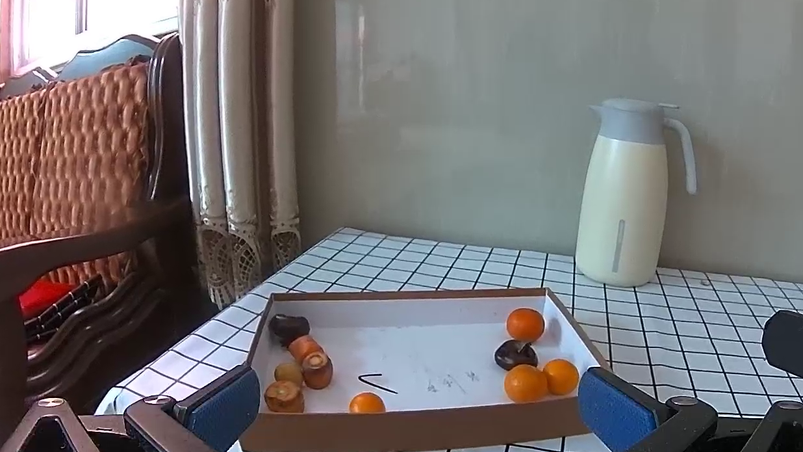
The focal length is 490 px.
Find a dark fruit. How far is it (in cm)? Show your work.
Pixel: (516, 356)
Edge pixels: (494, 357), (534, 351)
Size in the image = sqrt((534 - 494)^2 + (357 - 351)^2) = 40 px
Real size: about 4.2 cm
Depth = focal length * real size / size in the image = 490 * 4.2 / 40 = 51.5 cm
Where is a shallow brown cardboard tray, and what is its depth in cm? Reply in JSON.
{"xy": [415, 436], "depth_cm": 37.4}
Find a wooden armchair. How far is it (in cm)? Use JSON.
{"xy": [32, 221], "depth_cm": 96.6}
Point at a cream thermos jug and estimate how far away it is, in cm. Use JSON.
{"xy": [623, 195], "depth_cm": 64.6}
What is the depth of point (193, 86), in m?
0.763
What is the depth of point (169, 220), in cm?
83.0
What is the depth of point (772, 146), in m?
0.650
